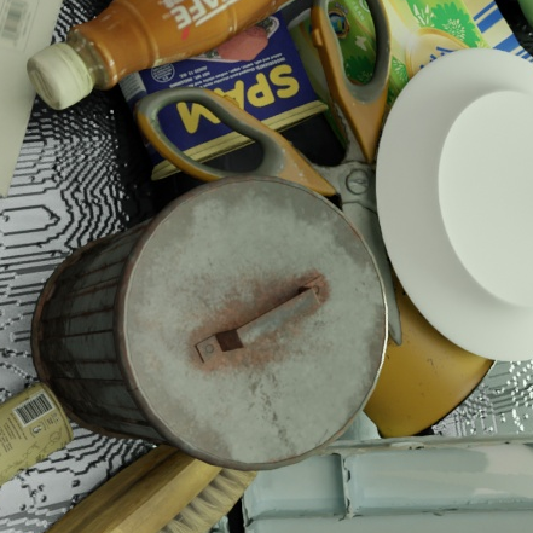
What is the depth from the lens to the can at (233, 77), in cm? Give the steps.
Edges: (151, 175), (325, 104)
Physical size across the view ≈ 11.7 cm
Size in the image = sqrt((325 - 151)^2 + (175 - 104)^2) = 188 px
Focal length ≈ 1110 px
Distance = focal length * physical size / size in the image = 1110 * 11.7 / 188 = 69.1 cm
